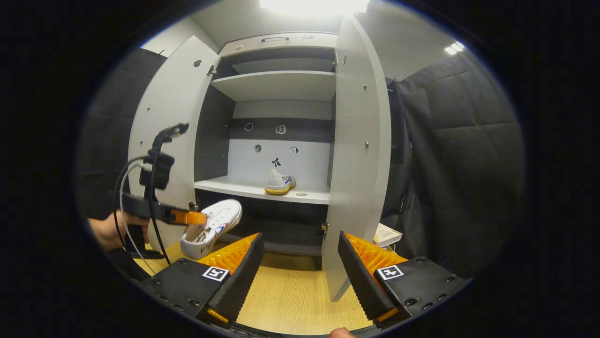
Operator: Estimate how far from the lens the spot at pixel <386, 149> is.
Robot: About 14.1 cm
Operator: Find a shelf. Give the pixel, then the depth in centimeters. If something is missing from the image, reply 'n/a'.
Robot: <234, 187>, 45.6 cm
